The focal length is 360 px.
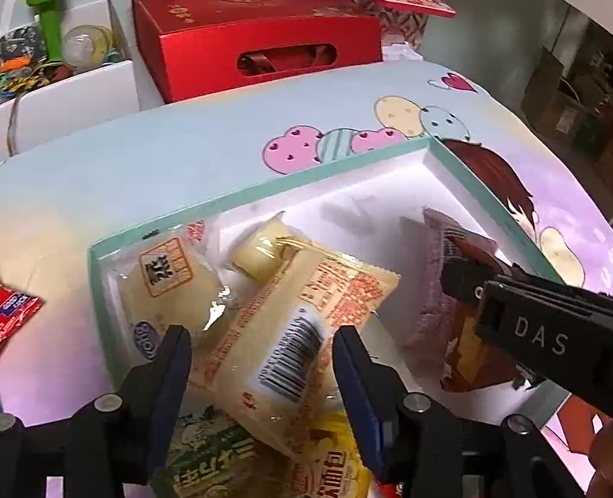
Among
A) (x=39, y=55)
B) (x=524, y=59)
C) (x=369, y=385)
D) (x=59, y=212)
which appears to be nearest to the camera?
(x=369, y=385)

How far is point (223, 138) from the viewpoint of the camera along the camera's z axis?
307 mm

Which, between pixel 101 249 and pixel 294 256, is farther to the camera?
pixel 101 249

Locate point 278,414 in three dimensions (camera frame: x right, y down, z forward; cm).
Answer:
(-0.9, 6.4, 13.1)

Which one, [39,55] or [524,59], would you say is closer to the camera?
[39,55]

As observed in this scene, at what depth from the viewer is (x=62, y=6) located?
0.40m

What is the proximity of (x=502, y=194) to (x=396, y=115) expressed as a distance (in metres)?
0.13

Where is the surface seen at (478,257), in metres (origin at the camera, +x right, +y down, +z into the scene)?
(0.089, 0.005, 0.173)

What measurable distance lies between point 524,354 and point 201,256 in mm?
153

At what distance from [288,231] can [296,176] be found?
0.06 m

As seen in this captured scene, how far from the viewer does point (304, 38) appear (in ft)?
1.40

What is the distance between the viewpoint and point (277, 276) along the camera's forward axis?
6.32 inches

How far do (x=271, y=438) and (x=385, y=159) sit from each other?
235mm

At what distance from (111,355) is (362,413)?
15.0cm

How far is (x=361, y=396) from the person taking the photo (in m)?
0.09

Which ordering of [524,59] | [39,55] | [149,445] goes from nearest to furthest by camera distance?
1. [149,445]
2. [39,55]
3. [524,59]

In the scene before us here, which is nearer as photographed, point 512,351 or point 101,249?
point 512,351

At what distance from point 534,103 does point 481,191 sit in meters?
1.50

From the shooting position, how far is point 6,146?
0.902 feet

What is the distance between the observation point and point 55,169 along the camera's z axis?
261 mm

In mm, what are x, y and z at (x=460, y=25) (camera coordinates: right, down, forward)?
(514, -691, 917)

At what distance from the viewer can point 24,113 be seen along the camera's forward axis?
268mm

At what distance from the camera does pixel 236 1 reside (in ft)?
1.40
